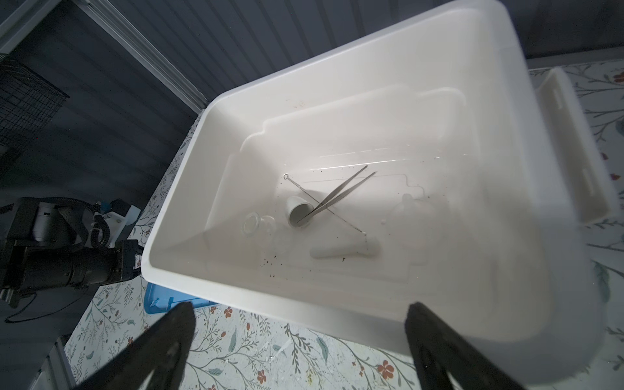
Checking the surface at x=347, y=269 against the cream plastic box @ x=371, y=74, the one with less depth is the cream plastic box @ x=371, y=74.
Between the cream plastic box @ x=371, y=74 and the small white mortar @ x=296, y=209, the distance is 197 mm.
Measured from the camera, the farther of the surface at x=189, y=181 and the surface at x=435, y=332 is the surface at x=189, y=181.
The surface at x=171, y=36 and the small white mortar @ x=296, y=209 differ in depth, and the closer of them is the small white mortar @ x=296, y=209.
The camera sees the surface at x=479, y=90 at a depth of 167 mm.
